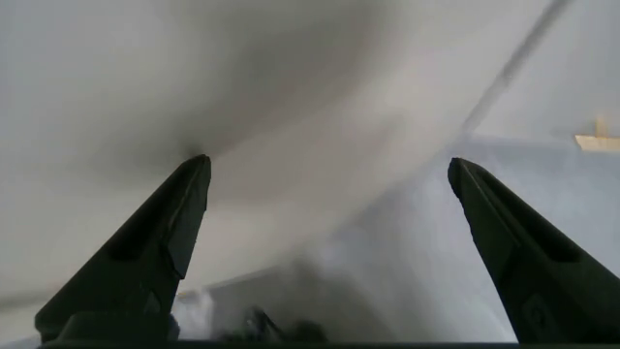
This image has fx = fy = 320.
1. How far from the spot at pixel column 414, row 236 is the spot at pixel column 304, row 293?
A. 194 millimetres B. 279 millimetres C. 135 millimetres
B
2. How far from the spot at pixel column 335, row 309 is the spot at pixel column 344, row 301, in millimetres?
27 millimetres
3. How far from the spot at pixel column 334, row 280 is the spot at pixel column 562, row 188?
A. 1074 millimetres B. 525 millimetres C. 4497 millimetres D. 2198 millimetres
B
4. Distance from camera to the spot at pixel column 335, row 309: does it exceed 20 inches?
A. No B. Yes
B
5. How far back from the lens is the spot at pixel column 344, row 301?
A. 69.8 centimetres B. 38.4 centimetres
A
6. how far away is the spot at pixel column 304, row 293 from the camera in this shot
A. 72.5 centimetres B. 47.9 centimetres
A
